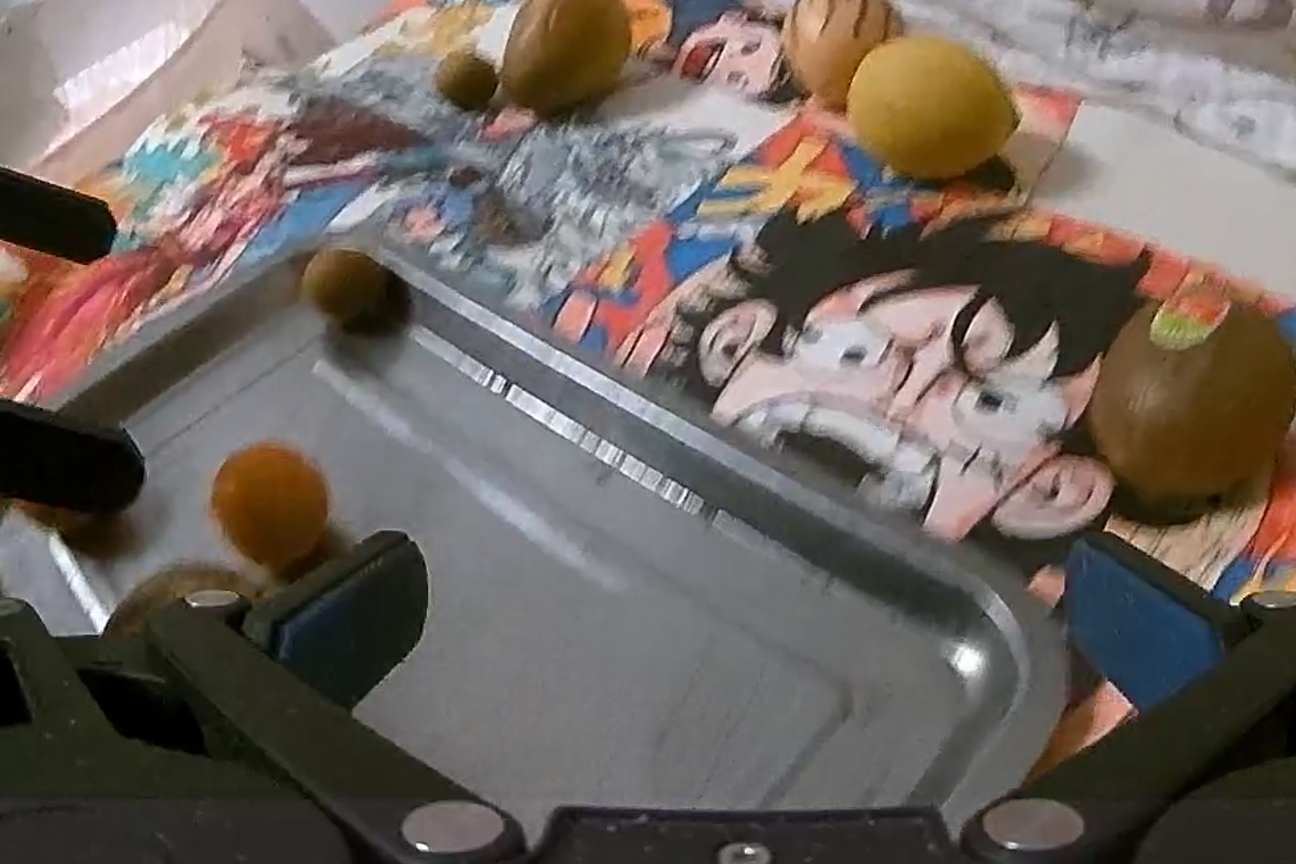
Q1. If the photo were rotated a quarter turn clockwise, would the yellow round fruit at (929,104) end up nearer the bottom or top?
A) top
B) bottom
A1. B)

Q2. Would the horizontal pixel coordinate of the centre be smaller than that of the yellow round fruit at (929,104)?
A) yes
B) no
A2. A)

